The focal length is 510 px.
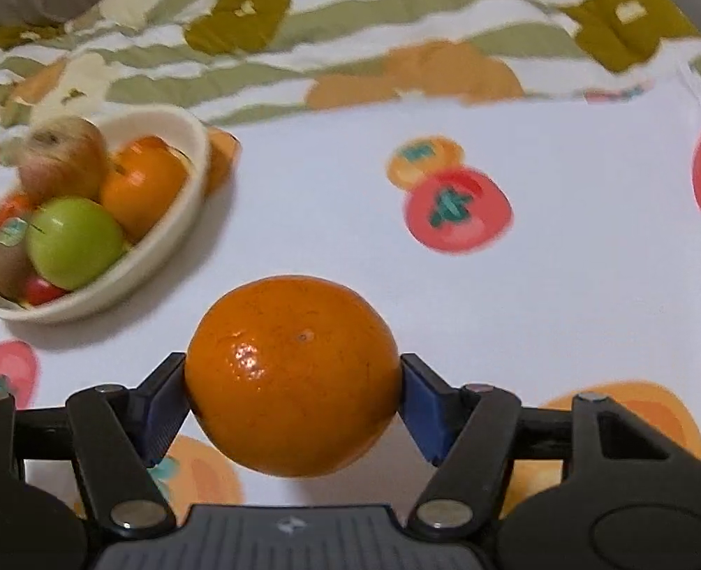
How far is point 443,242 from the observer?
263 mm

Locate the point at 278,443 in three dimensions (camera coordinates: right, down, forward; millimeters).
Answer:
(-16, 36, 115)

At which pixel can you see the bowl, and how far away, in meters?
[165, 236], 0.271 meters

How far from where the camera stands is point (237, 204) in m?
0.318

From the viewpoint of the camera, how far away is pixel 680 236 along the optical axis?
0.740 ft

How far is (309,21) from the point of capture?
76.0 centimetres

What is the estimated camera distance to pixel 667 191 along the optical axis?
0.243 meters

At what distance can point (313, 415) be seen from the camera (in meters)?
0.114

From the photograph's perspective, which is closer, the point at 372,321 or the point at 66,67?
the point at 372,321

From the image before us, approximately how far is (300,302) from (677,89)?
0.934 feet

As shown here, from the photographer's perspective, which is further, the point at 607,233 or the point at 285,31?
the point at 285,31

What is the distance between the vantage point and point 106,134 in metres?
0.371

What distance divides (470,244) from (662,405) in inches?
4.88

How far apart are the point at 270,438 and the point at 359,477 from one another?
0.328 ft

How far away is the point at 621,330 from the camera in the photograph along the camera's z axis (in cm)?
21.1

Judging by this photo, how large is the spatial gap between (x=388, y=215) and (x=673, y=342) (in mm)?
164

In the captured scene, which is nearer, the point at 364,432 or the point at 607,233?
the point at 364,432

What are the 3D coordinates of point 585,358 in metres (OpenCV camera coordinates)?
(0.102, 0.033, 0.208)
